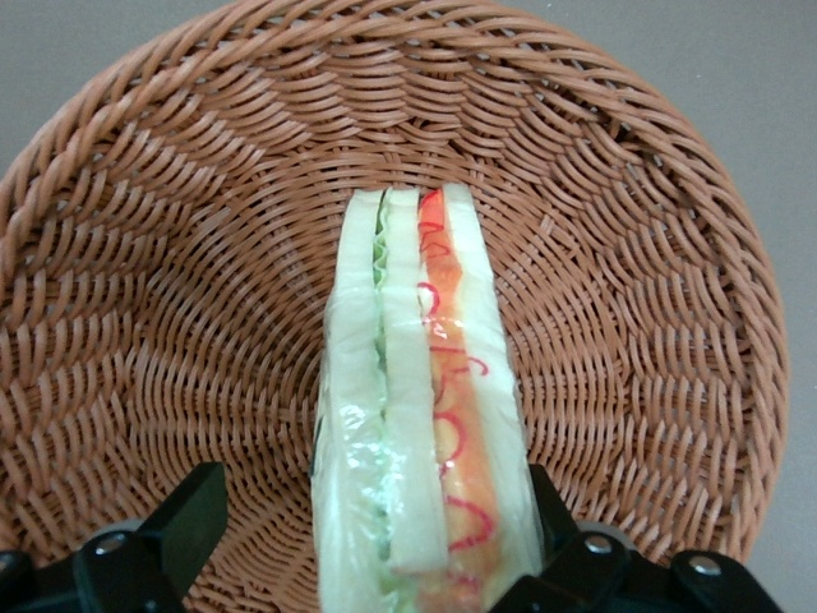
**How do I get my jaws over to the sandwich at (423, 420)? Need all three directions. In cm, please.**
right 1.5cm / up 3.0cm / back 3.1cm

